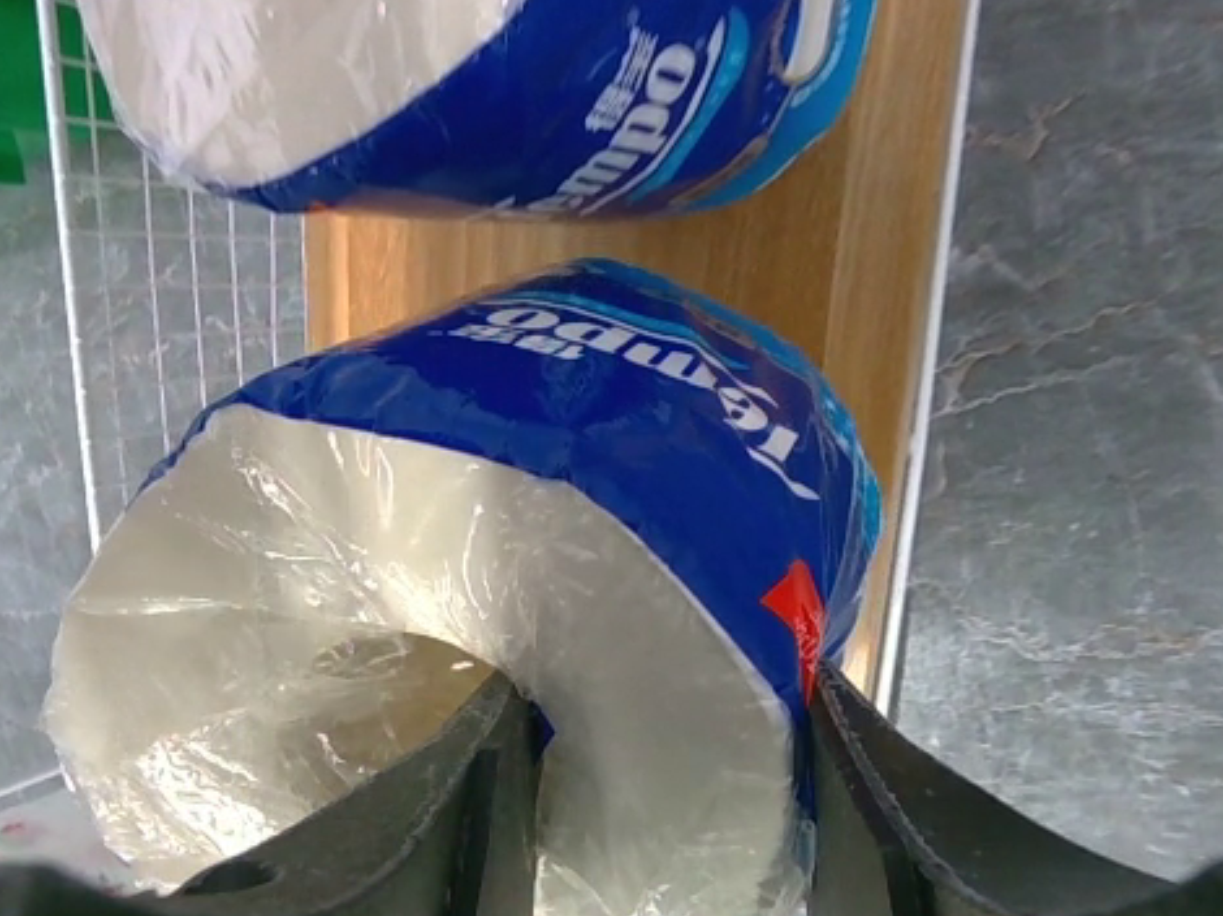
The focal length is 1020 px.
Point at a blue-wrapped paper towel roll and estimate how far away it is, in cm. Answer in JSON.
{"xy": [547, 63], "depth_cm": 12.8}
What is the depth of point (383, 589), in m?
0.123
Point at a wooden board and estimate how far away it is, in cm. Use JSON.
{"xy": [826, 258], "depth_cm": 22.9}
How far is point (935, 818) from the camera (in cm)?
8.7
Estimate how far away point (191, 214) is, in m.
0.344
